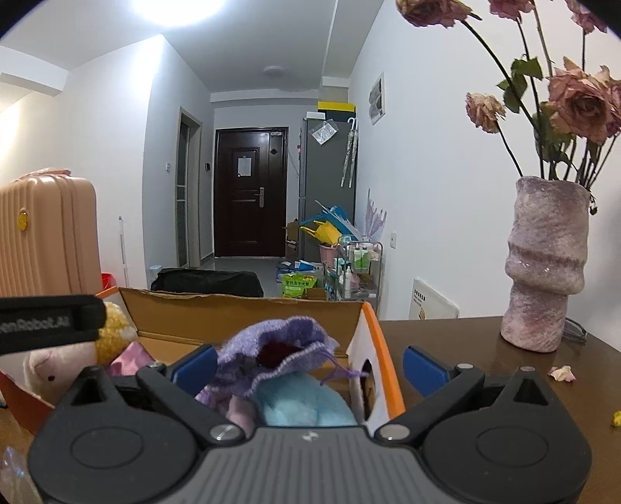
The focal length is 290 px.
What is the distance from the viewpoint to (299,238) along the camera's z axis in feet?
9.532

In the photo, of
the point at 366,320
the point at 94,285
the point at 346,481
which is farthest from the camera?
the point at 94,285

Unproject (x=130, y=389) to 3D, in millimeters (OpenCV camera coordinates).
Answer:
(-57, 35, 74)

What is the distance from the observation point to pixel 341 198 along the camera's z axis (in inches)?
108.76

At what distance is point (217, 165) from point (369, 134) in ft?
9.454

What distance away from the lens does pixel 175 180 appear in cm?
292.7

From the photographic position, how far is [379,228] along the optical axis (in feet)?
6.309

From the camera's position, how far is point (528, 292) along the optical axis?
31.9cm

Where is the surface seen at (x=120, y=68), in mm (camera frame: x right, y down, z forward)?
(-1897, -2104, 1796)

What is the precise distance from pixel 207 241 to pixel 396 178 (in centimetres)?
342.1

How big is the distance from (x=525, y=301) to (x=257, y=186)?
4.374 meters

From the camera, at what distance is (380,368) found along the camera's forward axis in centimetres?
19.3

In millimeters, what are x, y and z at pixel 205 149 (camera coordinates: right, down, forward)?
(-1558, -1915, 3748)

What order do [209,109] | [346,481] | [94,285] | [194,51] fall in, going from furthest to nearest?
1. [209,109]
2. [194,51]
3. [94,285]
4. [346,481]

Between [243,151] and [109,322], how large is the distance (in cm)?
450.1

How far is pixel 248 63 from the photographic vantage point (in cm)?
277.7

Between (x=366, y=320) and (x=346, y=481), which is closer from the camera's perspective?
(x=346, y=481)

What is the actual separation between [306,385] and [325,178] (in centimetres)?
274.3

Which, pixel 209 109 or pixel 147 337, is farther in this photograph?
pixel 209 109

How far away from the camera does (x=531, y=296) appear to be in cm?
31.5

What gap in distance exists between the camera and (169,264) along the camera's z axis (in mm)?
2966

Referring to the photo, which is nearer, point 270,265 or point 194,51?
point 194,51

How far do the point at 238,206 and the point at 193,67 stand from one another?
2.282 meters
